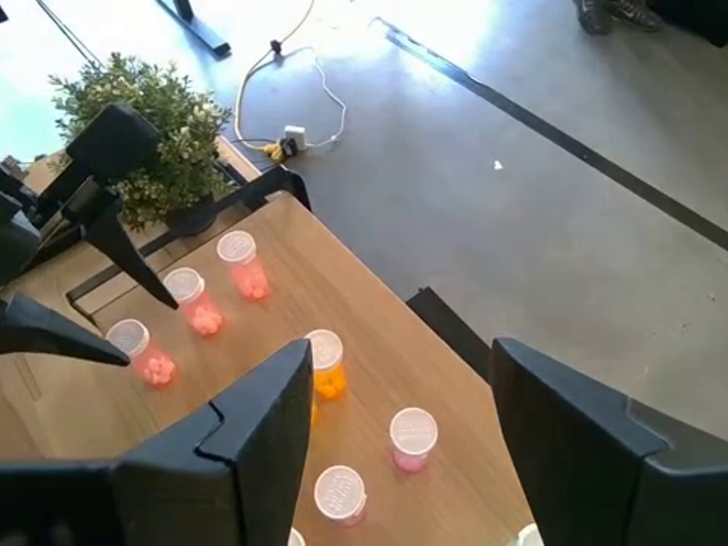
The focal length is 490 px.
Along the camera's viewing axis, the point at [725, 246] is 1.56 m out.
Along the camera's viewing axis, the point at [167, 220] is 0.50 m out.
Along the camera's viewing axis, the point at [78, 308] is 0.40 m out.
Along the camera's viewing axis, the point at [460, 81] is 2.09 m out.
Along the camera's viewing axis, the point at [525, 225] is 1.65 m out.
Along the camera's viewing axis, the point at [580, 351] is 1.40 m out.
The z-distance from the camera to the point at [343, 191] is 1.78 m.
